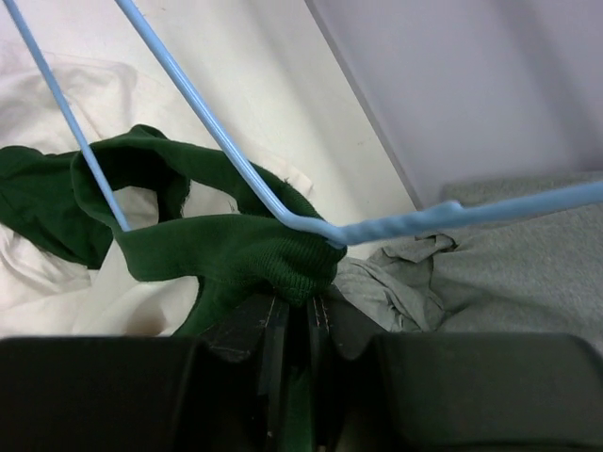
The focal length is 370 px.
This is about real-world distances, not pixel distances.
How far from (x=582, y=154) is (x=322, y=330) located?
0.535 m

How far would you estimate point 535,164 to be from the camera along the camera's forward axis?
513 mm

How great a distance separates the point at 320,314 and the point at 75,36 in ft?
1.660

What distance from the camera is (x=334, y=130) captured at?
604 millimetres

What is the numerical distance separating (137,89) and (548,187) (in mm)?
534

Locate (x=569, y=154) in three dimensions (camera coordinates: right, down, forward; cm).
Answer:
(35.3, -9.1, 47.7)

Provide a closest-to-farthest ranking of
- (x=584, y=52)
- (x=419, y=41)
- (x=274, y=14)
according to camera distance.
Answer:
(x=584, y=52), (x=419, y=41), (x=274, y=14)

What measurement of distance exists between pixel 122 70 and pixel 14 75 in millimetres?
113

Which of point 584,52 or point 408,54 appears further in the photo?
point 408,54

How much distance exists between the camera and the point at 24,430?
0.029 m

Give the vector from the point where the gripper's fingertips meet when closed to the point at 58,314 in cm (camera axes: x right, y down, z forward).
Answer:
(-23.6, 6.8, 21.4)

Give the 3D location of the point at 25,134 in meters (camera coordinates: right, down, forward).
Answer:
(-0.291, -0.096, 0.391)

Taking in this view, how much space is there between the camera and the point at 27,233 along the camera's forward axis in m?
0.358

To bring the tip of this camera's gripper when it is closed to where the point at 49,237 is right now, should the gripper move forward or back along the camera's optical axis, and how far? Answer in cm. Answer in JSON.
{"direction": "forward", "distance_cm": 21.5}

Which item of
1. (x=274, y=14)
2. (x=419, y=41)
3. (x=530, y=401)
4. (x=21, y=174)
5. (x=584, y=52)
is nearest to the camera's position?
(x=530, y=401)

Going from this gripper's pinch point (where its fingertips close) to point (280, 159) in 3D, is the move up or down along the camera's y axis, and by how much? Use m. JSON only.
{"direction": "up", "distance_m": 0.115}

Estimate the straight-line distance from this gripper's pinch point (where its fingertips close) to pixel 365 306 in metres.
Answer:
0.356

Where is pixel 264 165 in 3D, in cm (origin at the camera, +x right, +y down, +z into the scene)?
(-4.8, -8.3, 52.3)

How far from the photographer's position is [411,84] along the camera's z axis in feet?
1.960

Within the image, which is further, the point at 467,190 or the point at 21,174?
the point at 467,190

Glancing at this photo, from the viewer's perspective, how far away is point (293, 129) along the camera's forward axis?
565 mm

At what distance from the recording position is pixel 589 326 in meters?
0.354

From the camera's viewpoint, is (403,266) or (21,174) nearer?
(21,174)

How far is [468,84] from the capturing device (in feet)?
1.742

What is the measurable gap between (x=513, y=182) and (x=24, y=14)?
2.132 feet

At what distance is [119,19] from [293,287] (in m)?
0.514

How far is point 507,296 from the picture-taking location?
43.6cm
